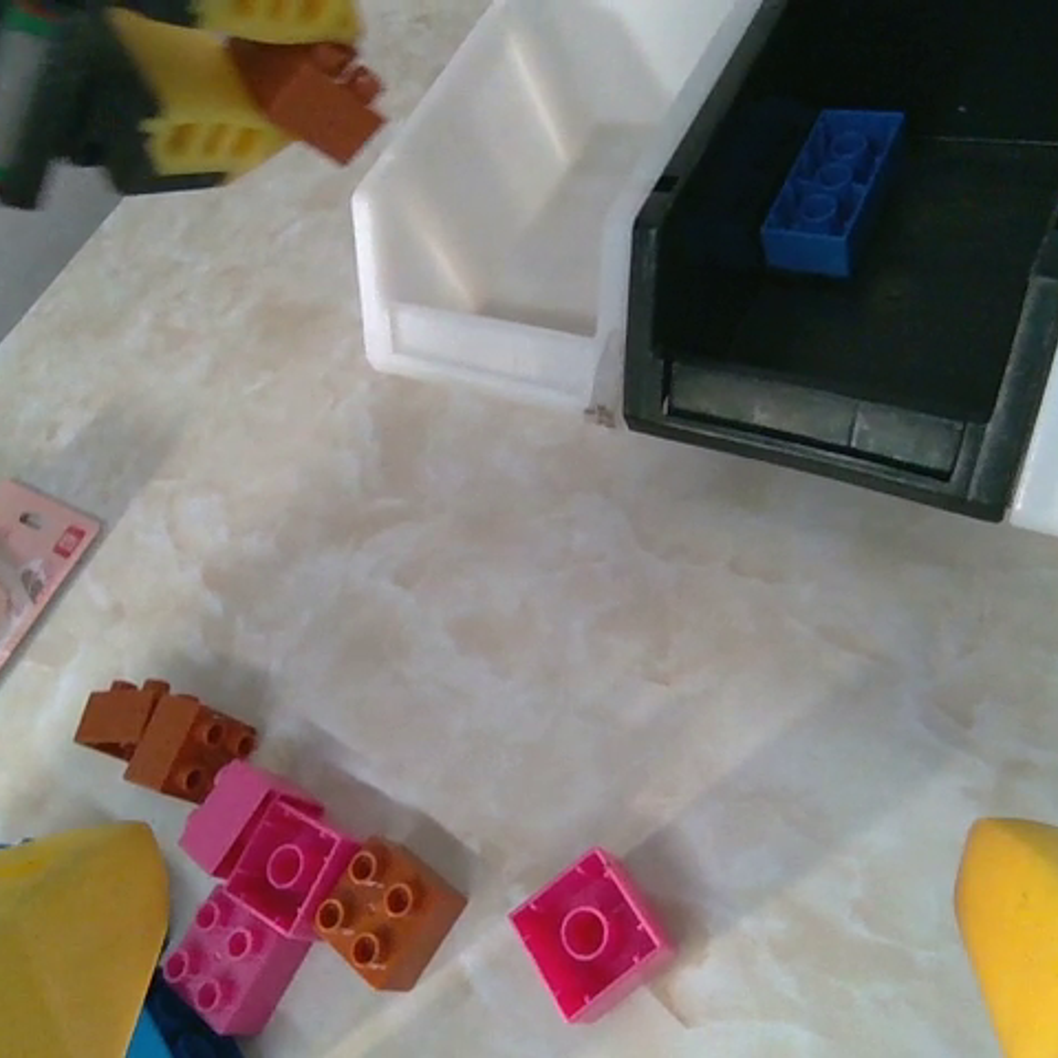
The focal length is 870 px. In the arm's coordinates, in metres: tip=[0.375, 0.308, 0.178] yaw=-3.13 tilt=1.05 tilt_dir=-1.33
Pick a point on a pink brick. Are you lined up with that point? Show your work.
Pink brick: at (589, 931)
Spot straight below the gripper: (791, 984)
Error right in the image ≈ -0.048 m
Error up in the image ≈ 0.014 m
Image right, in the arm's axes = (cos(yaw), sin(yaw)) = (cos(-3.13), sin(-3.13)) = (-1.000, -0.012)
Image up, in the arm's axes = (-sin(yaw), cos(yaw)) = (0.012, -1.000)
Move = error right * image right + error up * image up = -0.048 * (-1.000, -0.012) + 0.014 * (0.012, -1.000) = (0.048, -0.013) m
New position = tip + move = (0.375, 0.308) + (0.048, -0.013) = (0.423, 0.295) m
Distance to move = sqrt(0.048^2 + (-0.013)^2) = 0.050 m
Lined up (within 0.02 m)? 0.050 >= 0.02, so no
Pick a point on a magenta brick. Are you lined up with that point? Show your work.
Magenta brick: at (221, 825)
Spot straight below the gripper: (791, 984)
Error right in the image ≈ -0.165 m
Error up in the image ≈ 0.049 m
Image right, in the arm's axes = (cos(yaw), sin(yaw)) = (cos(-3.13), sin(-3.13)) = (-1.000, -0.012)
Image up, in the arm's axes = (-sin(yaw), cos(yaw)) = (0.012, -1.000)
Move = error right * image right + error up * image up = -0.165 * (-1.000, -0.012) + 0.049 * (0.012, -1.000) = (0.166, -0.047) m
New position = tip + move = (0.375, 0.308) + (0.166, -0.047) = (0.541, 0.261) m
Distance to move = sqrt(0.166^2 + (-0.047)^2) = 0.173 m
Lined up (within 0.02 m)? 0.173 >= 0.02, so no
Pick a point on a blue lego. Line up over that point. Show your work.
Blue lego: at (825, 210)
Spot straight below the gripper: (791, 984)
Error right in the image ≈ 0.053 m
Error up in the image ≈ 0.248 m
Image right, in the arm's axes = (cos(yaw), sin(yaw)) = (cos(-3.13), sin(-3.13)) = (-1.000, -0.012)
Image up, in the arm's axes = (-sin(yaw), cos(yaw)) = (0.012, -1.000)
Move = error right * image right + error up * image up = 0.053 * (-1.000, -0.012) + 0.248 * (0.012, -1.000) = (-0.050, -0.249) m
New position = tip + move = (0.375, 0.308) + (-0.050, -0.249) = (0.325, 0.059) m
Distance to move = sqrt((-0.050)^2 + (-0.249)^2) = 0.254 m
Lined up before the move (within 0.02 m)? 0.254 >= 0.02, so no
